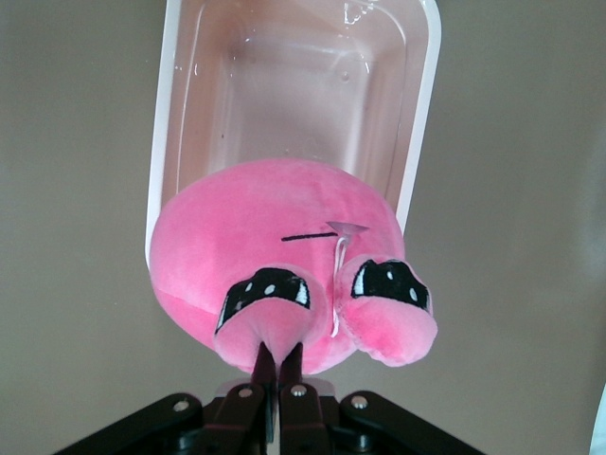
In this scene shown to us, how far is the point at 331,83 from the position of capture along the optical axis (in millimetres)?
442

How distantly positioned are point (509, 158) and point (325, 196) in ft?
1.18

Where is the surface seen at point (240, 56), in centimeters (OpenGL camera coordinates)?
(-7.6, 20.2, -42.6)

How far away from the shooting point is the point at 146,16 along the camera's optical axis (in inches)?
16.57

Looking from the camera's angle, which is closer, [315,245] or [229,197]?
[315,245]

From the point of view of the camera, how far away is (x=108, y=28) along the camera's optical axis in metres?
0.42

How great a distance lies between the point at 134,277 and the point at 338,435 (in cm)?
43.6

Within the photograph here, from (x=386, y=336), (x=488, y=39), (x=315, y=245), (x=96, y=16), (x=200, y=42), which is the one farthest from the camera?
(x=488, y=39)

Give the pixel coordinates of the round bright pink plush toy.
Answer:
(276, 257)

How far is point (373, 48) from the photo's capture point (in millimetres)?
424

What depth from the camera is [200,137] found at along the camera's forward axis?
419 mm

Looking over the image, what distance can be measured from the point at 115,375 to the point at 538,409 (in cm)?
62.3

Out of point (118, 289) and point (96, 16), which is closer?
point (96, 16)

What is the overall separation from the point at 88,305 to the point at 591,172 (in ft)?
2.28

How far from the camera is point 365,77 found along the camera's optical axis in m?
0.44

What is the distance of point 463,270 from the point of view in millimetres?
504

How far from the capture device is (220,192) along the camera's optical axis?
0.24m

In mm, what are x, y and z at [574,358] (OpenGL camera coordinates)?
(400, -193, -540)
